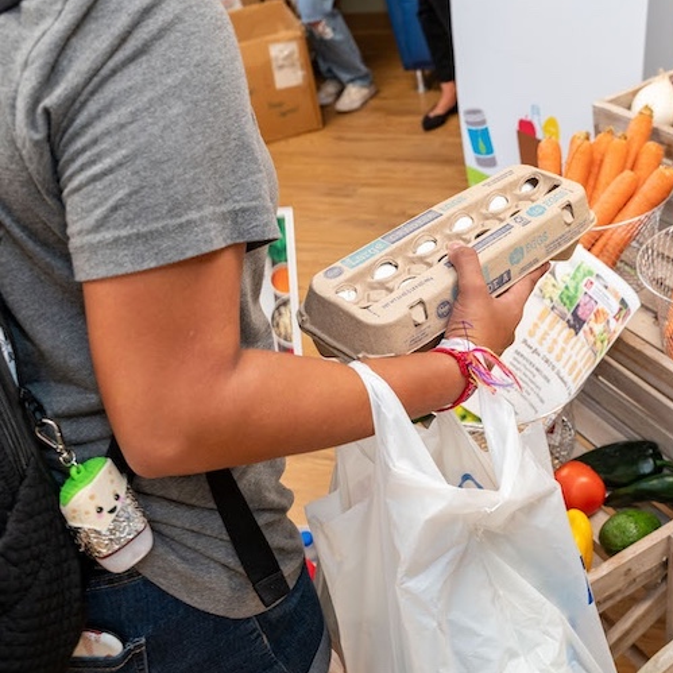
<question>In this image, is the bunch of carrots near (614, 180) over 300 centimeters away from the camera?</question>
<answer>No.</answer>
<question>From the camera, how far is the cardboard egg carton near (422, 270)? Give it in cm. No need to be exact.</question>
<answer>137 centimeters.</answer>
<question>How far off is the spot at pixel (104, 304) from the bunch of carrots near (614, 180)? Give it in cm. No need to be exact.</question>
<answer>88 centimeters.</answer>
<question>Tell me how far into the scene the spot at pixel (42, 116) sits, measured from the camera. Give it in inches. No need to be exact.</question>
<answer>40 inches.</answer>
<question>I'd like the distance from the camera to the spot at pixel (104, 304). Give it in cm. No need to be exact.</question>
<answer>105 centimeters.</answer>
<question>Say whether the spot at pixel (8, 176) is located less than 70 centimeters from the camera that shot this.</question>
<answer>No.</answer>
